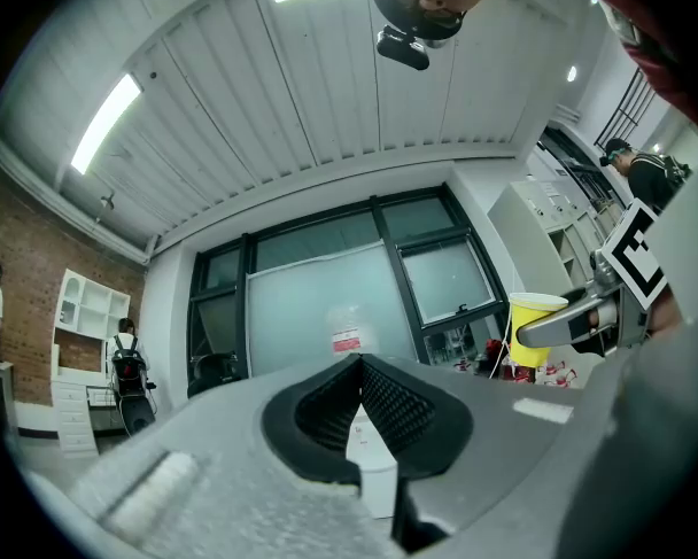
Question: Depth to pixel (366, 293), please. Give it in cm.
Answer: Close to 161.2 centimetres.

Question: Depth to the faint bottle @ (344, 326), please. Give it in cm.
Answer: Close to 90.1 centimetres.

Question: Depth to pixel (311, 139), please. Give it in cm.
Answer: Close to 136.3 centimetres.

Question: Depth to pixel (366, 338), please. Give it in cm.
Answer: Close to 89.0 centimetres.

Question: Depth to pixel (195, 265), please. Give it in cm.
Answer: Close to 202.5 centimetres.

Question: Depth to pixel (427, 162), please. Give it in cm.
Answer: Close to 157.6 centimetres.

